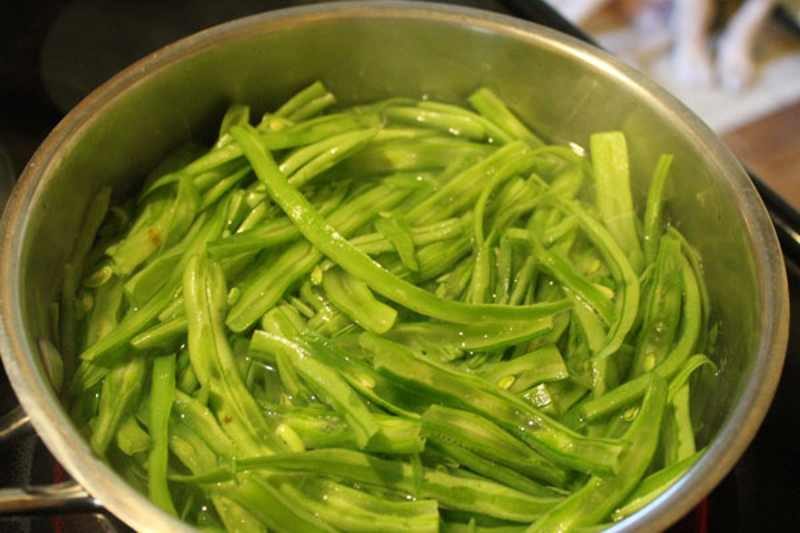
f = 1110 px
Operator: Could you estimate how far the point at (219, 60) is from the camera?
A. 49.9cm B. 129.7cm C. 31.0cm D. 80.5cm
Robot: C
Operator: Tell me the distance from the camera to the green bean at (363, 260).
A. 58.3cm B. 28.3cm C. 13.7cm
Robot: B
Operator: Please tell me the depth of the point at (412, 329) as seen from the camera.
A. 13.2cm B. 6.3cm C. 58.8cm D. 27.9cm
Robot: D
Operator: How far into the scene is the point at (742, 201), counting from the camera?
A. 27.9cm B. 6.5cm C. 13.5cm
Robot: A
